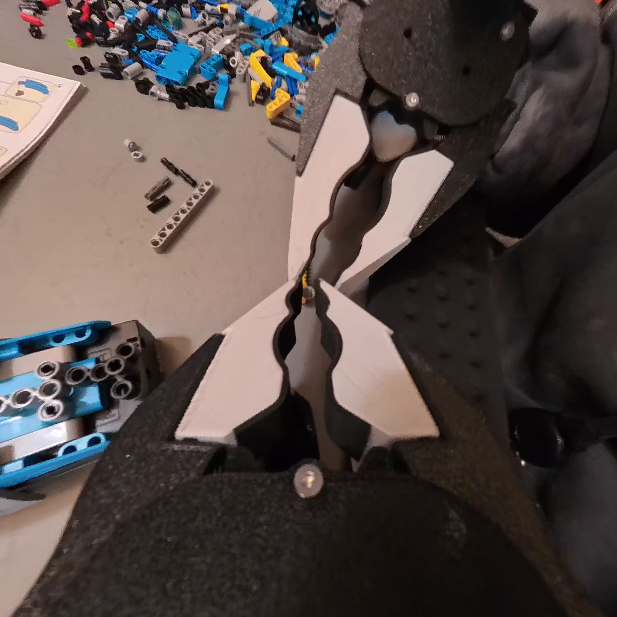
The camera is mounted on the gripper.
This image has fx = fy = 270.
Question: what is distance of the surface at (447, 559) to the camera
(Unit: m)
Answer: 0.042

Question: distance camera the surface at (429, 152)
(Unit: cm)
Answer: 13.2

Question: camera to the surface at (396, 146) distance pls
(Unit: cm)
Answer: 15.6

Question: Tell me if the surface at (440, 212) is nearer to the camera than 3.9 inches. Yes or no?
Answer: no

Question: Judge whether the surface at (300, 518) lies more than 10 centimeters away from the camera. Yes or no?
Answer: no

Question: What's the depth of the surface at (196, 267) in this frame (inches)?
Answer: 7.4

